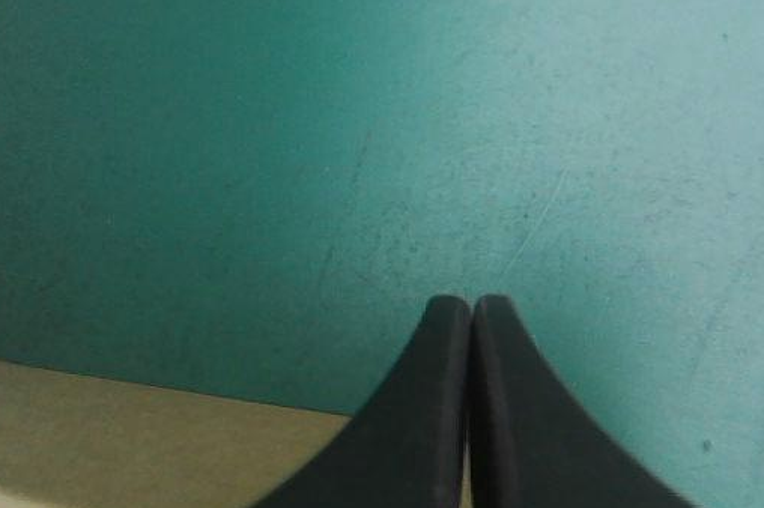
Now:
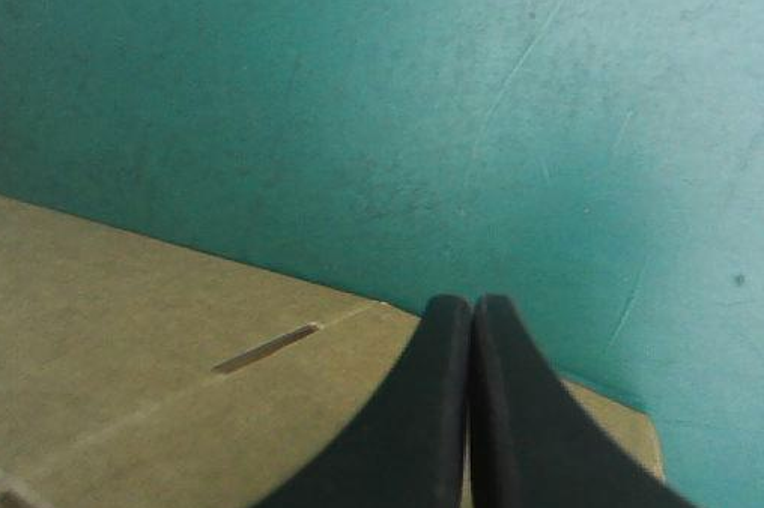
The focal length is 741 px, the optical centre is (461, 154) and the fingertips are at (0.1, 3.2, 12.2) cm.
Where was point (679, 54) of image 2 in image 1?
[645, 249]
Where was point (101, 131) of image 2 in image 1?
[154, 315]
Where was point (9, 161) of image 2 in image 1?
[70, 342]
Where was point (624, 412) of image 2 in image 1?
out of view
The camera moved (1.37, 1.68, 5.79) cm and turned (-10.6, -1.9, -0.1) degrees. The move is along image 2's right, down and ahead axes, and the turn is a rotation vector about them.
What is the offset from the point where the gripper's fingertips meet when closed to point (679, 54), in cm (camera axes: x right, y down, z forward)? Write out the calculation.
Same point in image 1: (645, 249)
Lens distortion: small
Without the rotation = (645, 249) rotated by (10.6, 1.9, 0.1) degrees = (670, 112)
Disparity in y = 112 - 54 = 58 px
Pixels from centre = 112 - 154 = -42 px
Depth = (focal length * move down - pixels from centre * move ahead) / disparity = (741 * 1.68 - (-42) * 5.79) / 58 = (1244.88 - (-243.18)) / 58 = 1488.06 / 58 = 25.7 cm
Right of the camera = (x - centre x) * depth / focal length = (679 - 461) * 25.7 / 741 = 7.6 cm
Down from the camera = (y - centre y) * depth / focal length = (54 - 154) * 25.7 / 741 = -3.5 cm
Offset = (right, down, depth) - fingertips = (7.6, -3.5, 25.7) - (0.1, 3.2, 12.2) = (7.5, -6.7, 13.5) cm
Between the fingers? no
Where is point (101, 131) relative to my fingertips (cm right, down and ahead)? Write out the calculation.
Same point in image 1: (154, 315)
Lens distortion: small
Without the rotation = (154, 315) rotated by (10.6, 1.9, 0.1) degrees = (189, 174)
Disparity in x = 189 - 101 = 88 px
Pixels from centre = 189 - 461 = -272 px
Depth = (focal length * move right - pixels from centre * move ahead) / disparity = (741 * 1.37 - (-272) * 5.79) / 88 = (1015.17 - (-1574.88)) / 88 = 2590.05 / 88 = 29.4 cm
Right of the camera ≈ -14.1 cm
Down from the camera ≈ -0.9 cm
Offset = (right, down, depth) - fingertips = (-14.1, -0.9, 29.4) - (0.1, 3.2, 12.2) = (-14.2, -4.1, 17.2) cm
Between the fingers? no
